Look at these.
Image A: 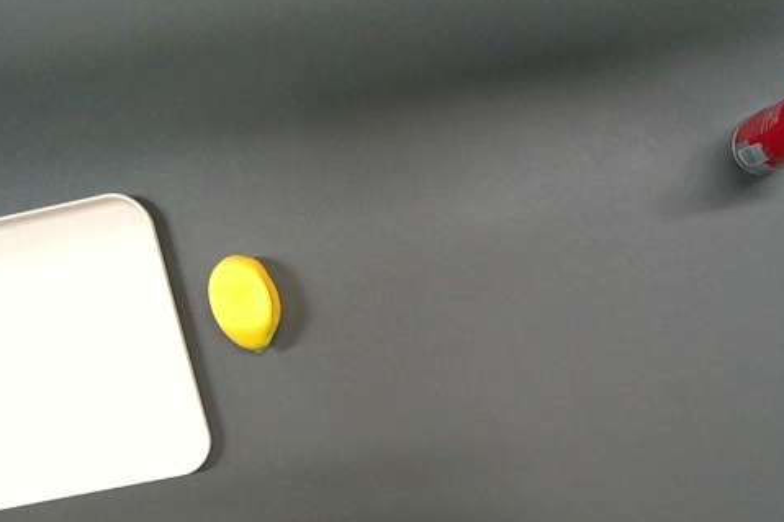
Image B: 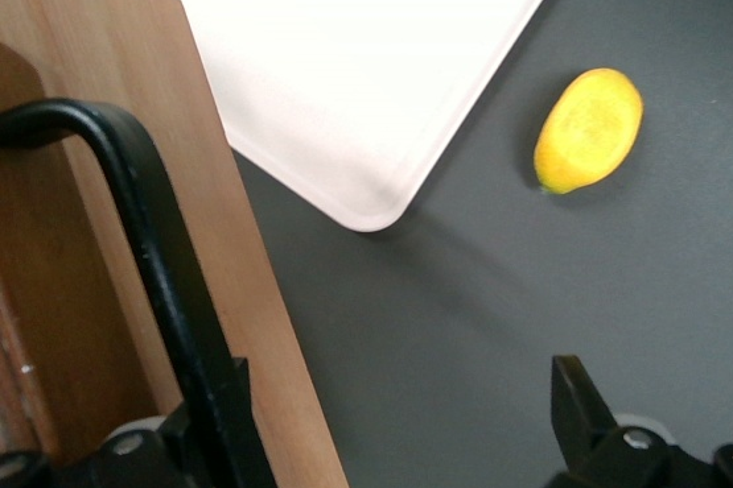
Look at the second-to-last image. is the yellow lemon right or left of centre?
Left
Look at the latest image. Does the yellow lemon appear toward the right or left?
Right
